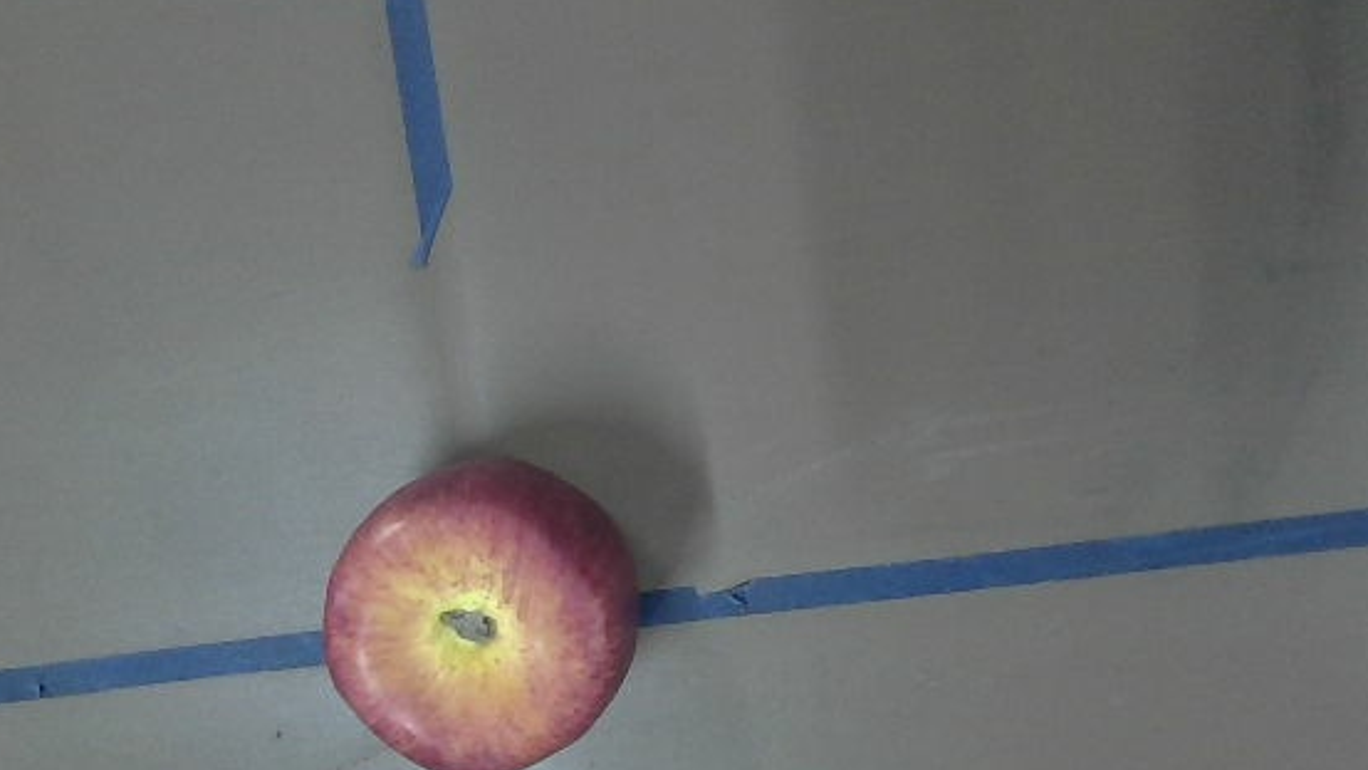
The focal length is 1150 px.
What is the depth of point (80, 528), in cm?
32.2
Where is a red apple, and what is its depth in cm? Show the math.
Position in the image: (481, 595)
Endpoints: (372, 729), (594, 506)
Span in the image = sqrt((594 - 372)**2 + (729 - 506)**2) = 315 px
Real span ~ 7.3 cm
Depth = focal length * real span / span in the image = 1150 * 7.3 / 315 = 26.7 cm
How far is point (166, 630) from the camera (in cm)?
32.6
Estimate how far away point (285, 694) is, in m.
0.327
